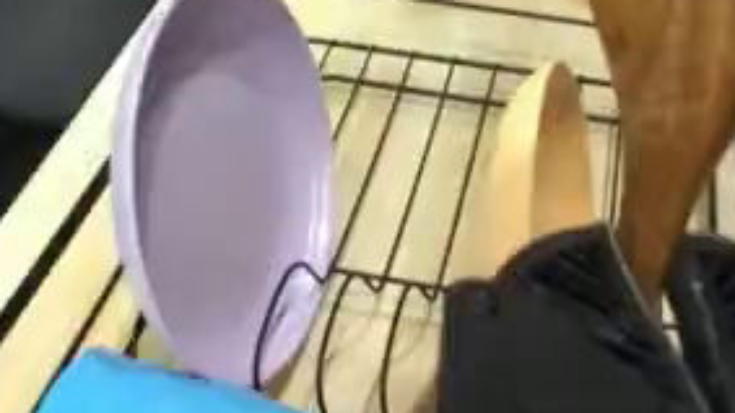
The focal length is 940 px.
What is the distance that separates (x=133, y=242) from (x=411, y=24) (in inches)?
14.99

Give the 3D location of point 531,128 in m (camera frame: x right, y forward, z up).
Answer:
(0.055, 0.314, 0.026)

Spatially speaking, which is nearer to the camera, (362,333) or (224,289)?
(224,289)

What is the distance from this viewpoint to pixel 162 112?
1.239 ft

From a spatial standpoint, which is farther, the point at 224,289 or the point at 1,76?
the point at 1,76

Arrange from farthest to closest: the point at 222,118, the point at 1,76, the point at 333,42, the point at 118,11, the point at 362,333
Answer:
the point at 118,11 > the point at 1,76 > the point at 333,42 > the point at 362,333 > the point at 222,118

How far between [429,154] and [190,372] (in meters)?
0.247

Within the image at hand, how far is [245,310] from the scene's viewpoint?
16.62 inches

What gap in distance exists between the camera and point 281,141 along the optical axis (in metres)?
0.466

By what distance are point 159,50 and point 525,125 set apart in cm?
14.3

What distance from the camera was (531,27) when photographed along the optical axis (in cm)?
66.0

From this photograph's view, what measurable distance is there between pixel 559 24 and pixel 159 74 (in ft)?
1.223

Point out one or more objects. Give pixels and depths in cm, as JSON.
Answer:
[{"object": "rack", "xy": [380, 214], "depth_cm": 53.2}]

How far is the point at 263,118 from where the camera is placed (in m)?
0.455

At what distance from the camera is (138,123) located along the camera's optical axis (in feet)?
1.172

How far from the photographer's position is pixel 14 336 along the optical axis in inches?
18.84

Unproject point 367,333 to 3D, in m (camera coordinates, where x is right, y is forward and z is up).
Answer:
(0.001, 0.472, -0.063)

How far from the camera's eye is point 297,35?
17.70 inches
